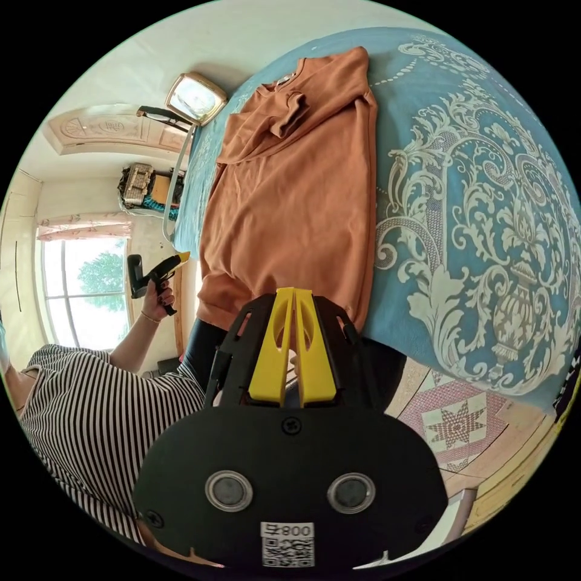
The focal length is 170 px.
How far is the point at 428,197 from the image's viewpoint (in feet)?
0.54

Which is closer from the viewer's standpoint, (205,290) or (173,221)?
(205,290)

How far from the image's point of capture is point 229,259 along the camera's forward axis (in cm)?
47.8

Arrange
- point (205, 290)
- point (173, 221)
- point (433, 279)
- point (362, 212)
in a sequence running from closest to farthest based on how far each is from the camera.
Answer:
point (433, 279)
point (362, 212)
point (205, 290)
point (173, 221)

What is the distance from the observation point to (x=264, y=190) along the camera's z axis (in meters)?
0.36

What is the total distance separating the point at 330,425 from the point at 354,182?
11.87 inches

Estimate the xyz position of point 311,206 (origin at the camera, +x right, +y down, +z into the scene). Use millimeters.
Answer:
(36, -166, 291)

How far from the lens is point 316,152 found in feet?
0.89

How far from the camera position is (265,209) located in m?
0.37

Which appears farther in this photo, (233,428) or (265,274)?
(265,274)

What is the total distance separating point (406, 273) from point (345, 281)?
0.09 m

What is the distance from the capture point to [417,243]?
18.3 centimetres

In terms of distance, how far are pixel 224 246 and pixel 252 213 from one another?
0.474 ft

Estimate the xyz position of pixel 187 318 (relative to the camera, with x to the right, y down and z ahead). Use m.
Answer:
(-2.320, 0.506, 3.324)

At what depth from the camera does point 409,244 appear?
0.627 ft

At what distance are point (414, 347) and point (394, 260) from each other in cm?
12.3

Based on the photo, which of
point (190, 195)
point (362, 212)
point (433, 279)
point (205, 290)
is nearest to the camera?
point (433, 279)

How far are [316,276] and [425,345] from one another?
0.20 m

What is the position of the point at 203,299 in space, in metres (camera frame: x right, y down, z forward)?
(-0.296, 0.016, 0.515)

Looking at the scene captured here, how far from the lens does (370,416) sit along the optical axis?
0.05m

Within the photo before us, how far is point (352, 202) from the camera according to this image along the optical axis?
0.23 metres

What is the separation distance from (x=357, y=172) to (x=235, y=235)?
34.5 cm

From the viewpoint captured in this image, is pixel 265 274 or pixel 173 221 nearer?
pixel 265 274
